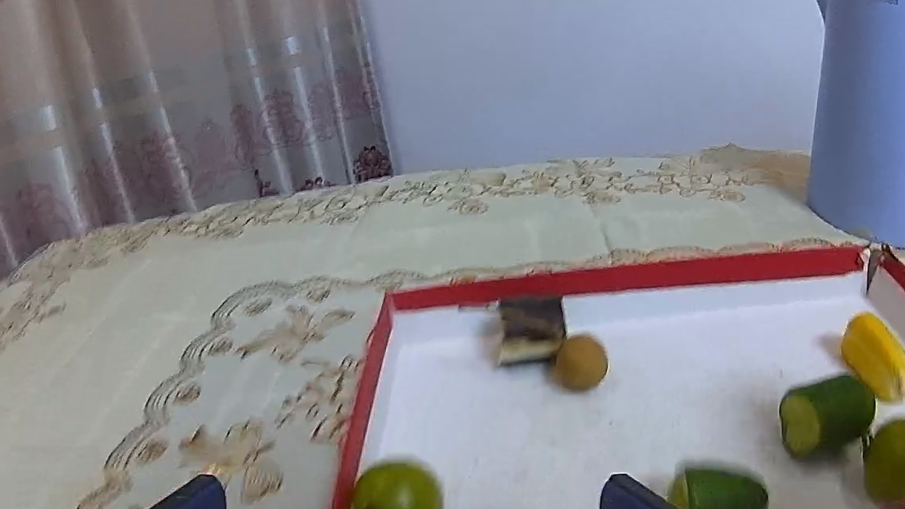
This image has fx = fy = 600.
**Seen from the camera, is the motion left or right when the hand shifts sideways from where the yellow fruit at (877, 355) is to where the brown round fruit at (580, 363) is?**
Left

**To push the cut cucumber off the farther of the photo's left and right edges, which side of it do I poke, left or right?**
Right

**A person stands in front of the camera, facing it. Which of their hands, right or left, is farther from the blue kettle?**
Right

**With x increasing rightward in the image, would sorting the list [the cut cucumber, the brown round fruit at (580, 363)] by ascending x leave it unchanged?**
No

**Treating the picture as a map oriented with north at the top, which is further south: the blue kettle or the brown round fruit at (580, 363)?**
The brown round fruit

